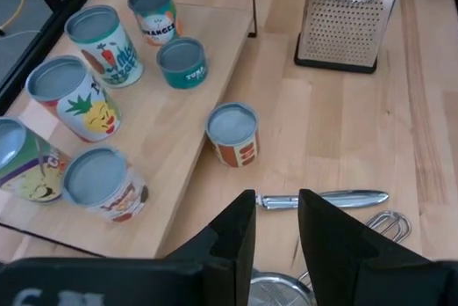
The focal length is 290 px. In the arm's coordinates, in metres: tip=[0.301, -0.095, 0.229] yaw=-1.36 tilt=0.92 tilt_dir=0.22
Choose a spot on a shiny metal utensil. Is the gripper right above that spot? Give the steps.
Shiny metal utensil: pixel (353, 199)
Spot straight below the gripper: (262, 280)
Gap right in the image: about 0.111 m
Gap up in the image: about 0.093 m
Image right, in the arm's axes = (cos(yaw), sin(yaw)) = (cos(-1.36), sin(-1.36)) = (0.209, -0.978)
Image up, in the arm's axes = (-sin(yaw), cos(yaw)) = (0.978, 0.209)
Move = gap right * image right + gap up * image up = 0.111 * (0.209, -0.978) + 0.093 * (0.978, 0.209) = (0.114, -0.089) m
Goal = tip + move = (0.301, -0.095) + (0.114, -0.089) = (0.415, -0.184) m
Length of the move = sqrt(0.114^2 + (-0.089)^2) = 0.145 m
Lined up (within 0.02 m)? 0.145 >= 0.02, so no
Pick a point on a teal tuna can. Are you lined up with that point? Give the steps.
Teal tuna can: pixel (181, 55)
Spot straight below the gripper: (262, 280)
Gap right in the image: about -0.104 m
Gap up in the image: about 0.271 m
Image right, in the arm's axes = (cos(yaw), sin(yaw)) = (cos(-1.36), sin(-1.36)) = (0.209, -0.978)
Image up, in the arm's axes = (-sin(yaw), cos(yaw)) = (0.978, 0.209)
Move = gap right * image right + gap up * image up = -0.104 * (0.209, -0.978) + 0.271 * (0.978, 0.209) = (0.243, 0.158) m
Goal = tip + move = (0.301, -0.095) + (0.243, 0.158) = (0.544, 0.063) m
Length of the move = sqrt(0.243^2 + 0.158^2) = 0.290 m
Lined up (within 0.02 m)? 0.290 >= 0.02, so no
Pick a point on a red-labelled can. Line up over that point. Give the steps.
Red-labelled can: pixel (232, 125)
Spot straight below the gripper: (262, 280)
Gap right in the image: about -0.034 m
Gap up in the image: about 0.175 m
Image right, in the arm's axes = (cos(yaw), sin(yaw)) = (cos(-1.36), sin(-1.36)) = (0.209, -0.978)
Image up, in the arm's axes = (-sin(yaw), cos(yaw)) = (0.978, 0.209)
Move = gap right * image right + gap up * image up = -0.034 * (0.209, -0.978) + 0.175 * (0.978, 0.209) = (0.164, 0.070) m
Goal = tip + move = (0.301, -0.095) + (0.164, 0.070) = (0.465, -0.025) m
Length of the move = sqrt(0.164^2 + 0.070^2) = 0.178 m
Lined up before moving (within 0.02 m)? 0.178 >= 0.02, so no
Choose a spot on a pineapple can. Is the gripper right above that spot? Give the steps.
Pineapple can: pixel (64, 87)
Spot straight below the gripper: (262, 280)
Gap right in the image: about -0.213 m
Gap up in the image: about 0.182 m
Image right, in the arm's axes = (cos(yaw), sin(yaw)) = (cos(-1.36), sin(-1.36)) = (0.209, -0.978)
Image up, in the arm's axes = (-sin(yaw), cos(yaw)) = (0.978, 0.209)
Move = gap right * image right + gap up * image up = -0.213 * (0.209, -0.978) + 0.182 * (0.978, 0.209) = (0.133, 0.246) m
Goal = tip + move = (0.301, -0.095) + (0.133, 0.246) = (0.434, 0.151) m
Length of the move = sqrt(0.133^2 + 0.246^2) = 0.280 m
Lined up (within 0.02 m)? 0.280 >= 0.02, so no
